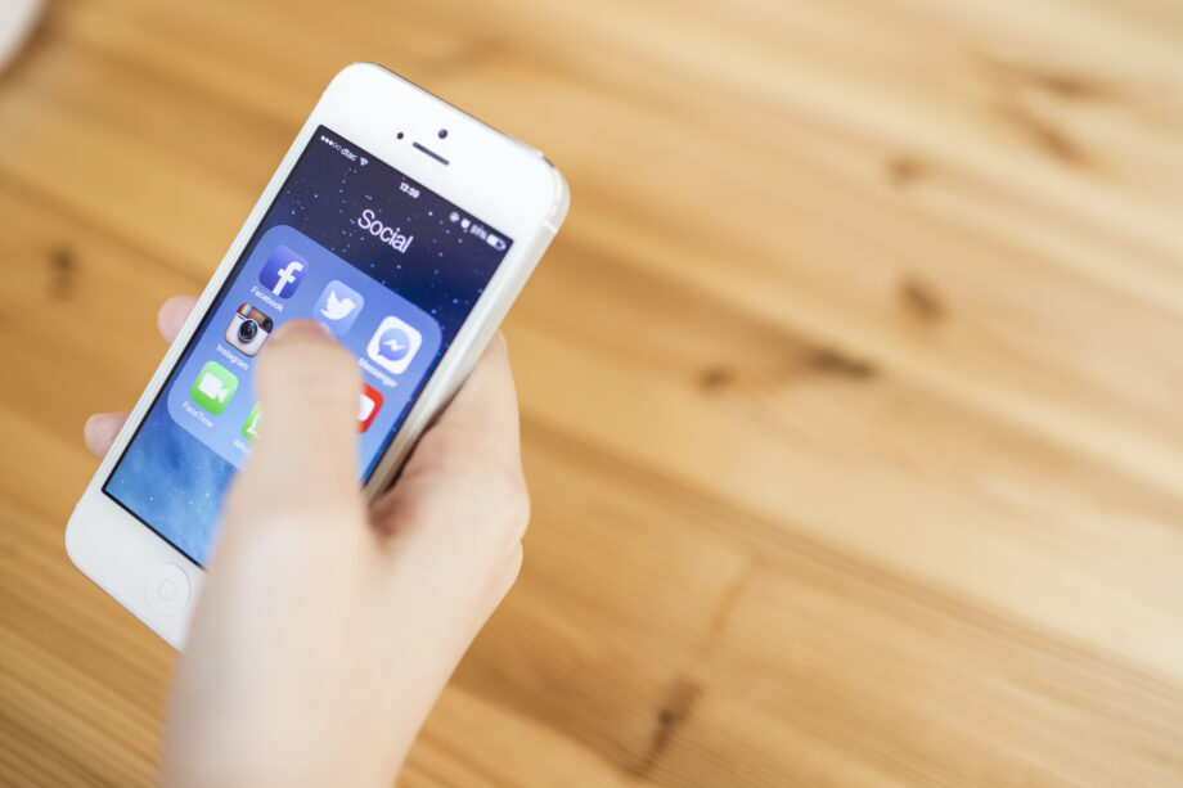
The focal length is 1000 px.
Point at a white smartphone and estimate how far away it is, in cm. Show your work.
Location: (354, 269)
Edges: (97, 582), (487, 130)
Size in pixels = sqrt((487 - 97)^2 + (582 - 130)^2) = 597 px
True size ≈ 12.7 cm
Distance from the camera = focal length * true size / size in pixels = 1000 * 12.7 / 597 = 21.3 cm
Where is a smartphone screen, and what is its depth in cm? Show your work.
Location: (331, 280)
Edges: (134, 512), (435, 196)
Size in pixels = sqrt((435 - 134)^2 + (512 - 196)^2) = 436 px
True size ≈ 9.3 cm
Distance from the camera = focal length * true size / size in pixels = 1000 * 9.3 / 436 = 21.3 cm
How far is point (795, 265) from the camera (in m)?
0.257
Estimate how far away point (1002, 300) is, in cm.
25.4
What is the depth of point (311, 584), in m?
0.157
